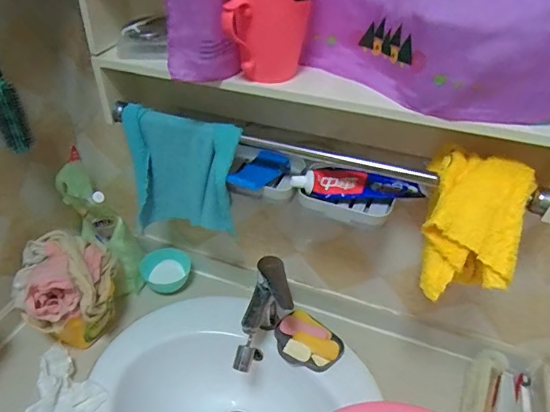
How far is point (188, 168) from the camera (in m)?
0.65
